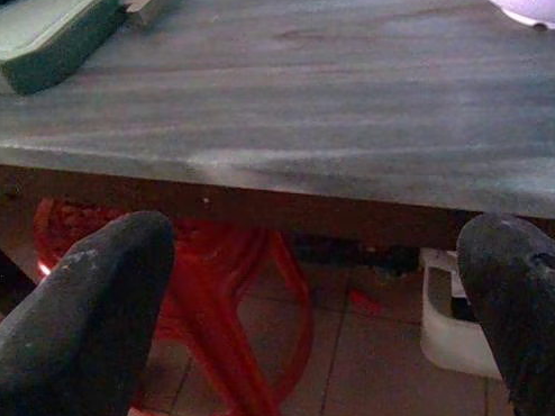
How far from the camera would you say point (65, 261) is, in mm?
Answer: 73
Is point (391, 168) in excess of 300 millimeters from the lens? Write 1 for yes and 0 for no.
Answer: 0
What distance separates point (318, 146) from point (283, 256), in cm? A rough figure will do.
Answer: 59
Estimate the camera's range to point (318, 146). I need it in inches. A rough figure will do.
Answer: 8
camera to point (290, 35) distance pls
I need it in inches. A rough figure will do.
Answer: 11
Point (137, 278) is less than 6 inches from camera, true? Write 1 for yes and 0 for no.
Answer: 1
